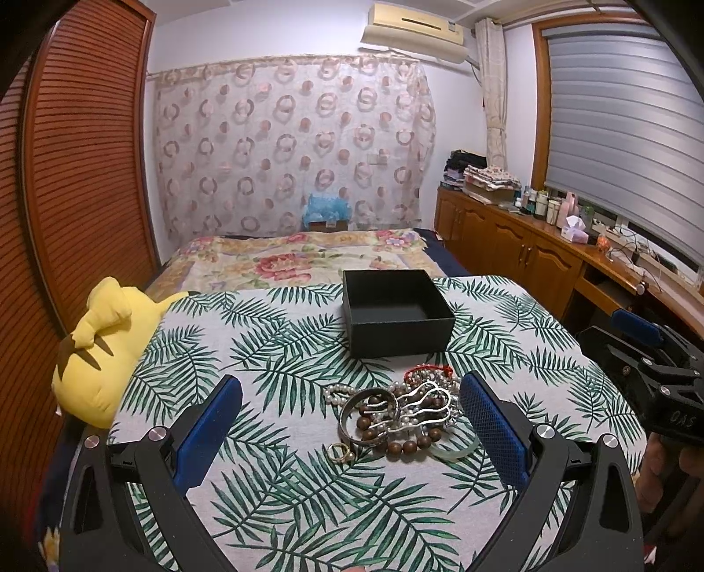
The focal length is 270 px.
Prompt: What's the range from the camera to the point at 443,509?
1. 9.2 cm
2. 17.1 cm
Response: 2.

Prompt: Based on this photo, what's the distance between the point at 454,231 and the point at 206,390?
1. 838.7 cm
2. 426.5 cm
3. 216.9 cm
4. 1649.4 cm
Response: 3.

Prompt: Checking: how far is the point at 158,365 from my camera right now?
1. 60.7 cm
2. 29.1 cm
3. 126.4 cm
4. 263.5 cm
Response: 2.

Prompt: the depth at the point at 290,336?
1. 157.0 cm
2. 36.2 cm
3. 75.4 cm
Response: 2.

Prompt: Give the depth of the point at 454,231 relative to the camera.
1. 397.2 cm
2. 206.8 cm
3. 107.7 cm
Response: 2.

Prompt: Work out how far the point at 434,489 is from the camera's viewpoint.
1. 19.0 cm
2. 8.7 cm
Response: 1.

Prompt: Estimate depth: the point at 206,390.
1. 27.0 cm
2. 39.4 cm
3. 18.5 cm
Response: 1.

